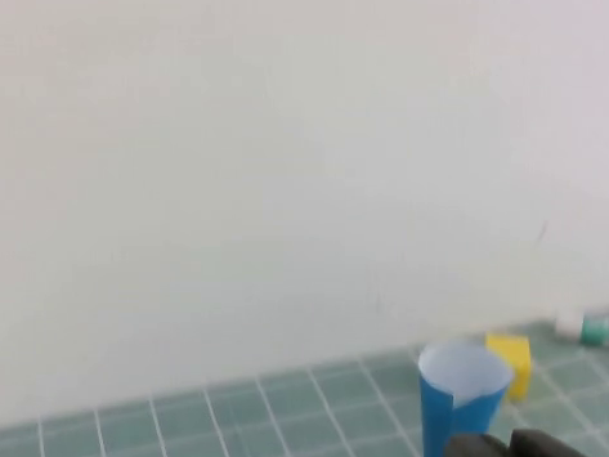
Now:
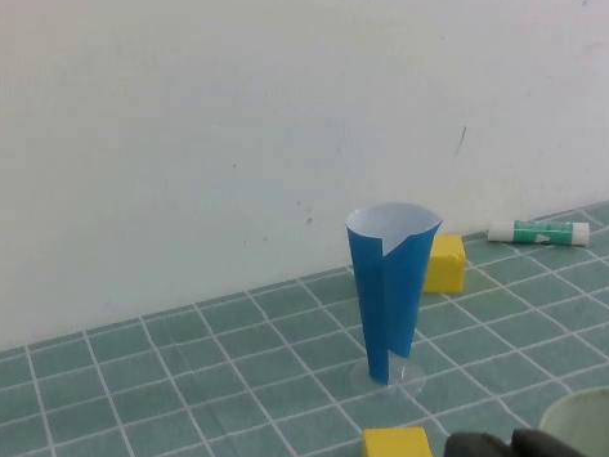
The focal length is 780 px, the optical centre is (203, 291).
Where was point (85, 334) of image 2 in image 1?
[152, 404]
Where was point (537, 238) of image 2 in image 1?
[604, 342]
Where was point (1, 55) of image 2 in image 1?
[97, 164]
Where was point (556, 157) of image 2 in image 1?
out of view
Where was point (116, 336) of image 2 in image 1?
[181, 411]
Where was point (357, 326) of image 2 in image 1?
[416, 430]
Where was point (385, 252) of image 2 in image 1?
[455, 406]
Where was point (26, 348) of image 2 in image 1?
[95, 414]
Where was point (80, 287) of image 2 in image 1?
[150, 362]
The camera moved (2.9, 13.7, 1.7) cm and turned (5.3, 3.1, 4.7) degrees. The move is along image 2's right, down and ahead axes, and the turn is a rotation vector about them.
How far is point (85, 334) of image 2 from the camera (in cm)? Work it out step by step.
Match in image 1: (152, 404)
Lens distortion: small
With the camera's turn undone = (152, 404) rotated by (-5.3, -3.1, -4.7) degrees = (121, 485)
Parallax in y = 485 - 334 = 151 px
Pixels from centre = 485 - 291 = 194 px
Depth = (focal length * move down - pixels from centre * move ahead) / parallax = (780 * 13.7 - 194 * 1.7) / 151 = (10686 - 329.8) / 151 = 10356.2 / 151 = 68.6 cm
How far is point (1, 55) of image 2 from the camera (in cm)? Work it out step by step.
Match in image 1: (97, 164)
Lens distortion: small
With the camera's turn undone = (97, 164) rotated by (-5.3, -3.1, -4.7) degrees = (48, 247)
Parallax in y = 247 - 55 = 192 px
Pixels from centre = 247 - 291 = -44 px
Depth = (focal length * move down - pixels from centre * move ahead) / parallax = (780 * 13.7 - (-44) * 1.7) / 192 = (10686 - (-74.8)) / 192 = 10760.8 / 192 = 56.0 cm
